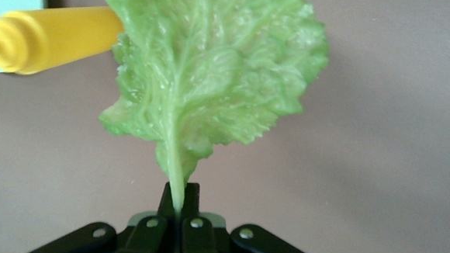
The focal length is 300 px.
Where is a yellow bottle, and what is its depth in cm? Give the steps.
Pixel: (25, 42)
Opposite edges: (37, 10), (41, 70)
Size in pixels = √((41 − 37)² + (70 − 10)²) = 60 px
Actual size ≈ 4.5 cm
Distance from the camera = focal length × actual size ÷ size in pixels = 300 × 4.5 ÷ 60 = 22.5 cm
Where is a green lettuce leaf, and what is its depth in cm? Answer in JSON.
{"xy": [221, 47], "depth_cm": 14.8}
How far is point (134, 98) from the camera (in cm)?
16.8
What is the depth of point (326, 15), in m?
0.282
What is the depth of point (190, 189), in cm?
14.8
